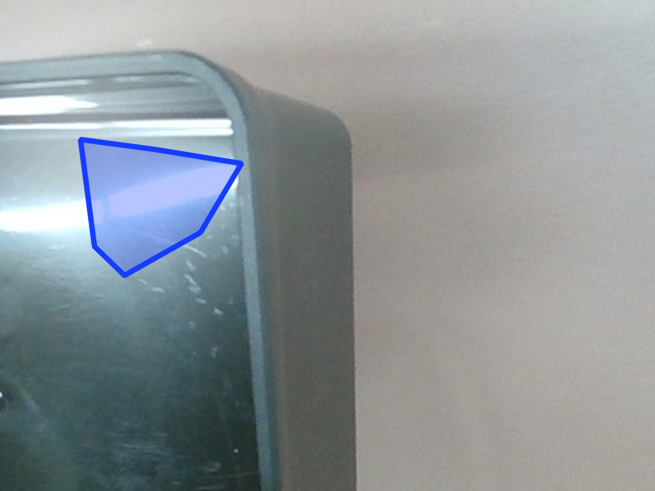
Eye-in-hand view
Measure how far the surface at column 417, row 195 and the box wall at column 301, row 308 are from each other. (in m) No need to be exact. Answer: ~0.19 m
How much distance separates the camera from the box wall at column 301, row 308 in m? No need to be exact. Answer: ~0.16 m
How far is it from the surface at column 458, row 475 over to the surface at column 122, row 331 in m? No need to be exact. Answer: ~0.21 m
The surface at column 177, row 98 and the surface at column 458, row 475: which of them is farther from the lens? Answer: the surface at column 458, row 475
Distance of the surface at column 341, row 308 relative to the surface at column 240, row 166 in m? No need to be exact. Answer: ~0.08 m
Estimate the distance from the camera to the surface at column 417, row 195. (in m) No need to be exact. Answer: ~0.34 m
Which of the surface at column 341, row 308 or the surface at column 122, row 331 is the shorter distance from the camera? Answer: the surface at column 341, row 308
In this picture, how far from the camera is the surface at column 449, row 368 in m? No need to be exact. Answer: ~0.35 m
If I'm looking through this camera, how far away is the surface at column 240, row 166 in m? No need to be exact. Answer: ~0.13 m
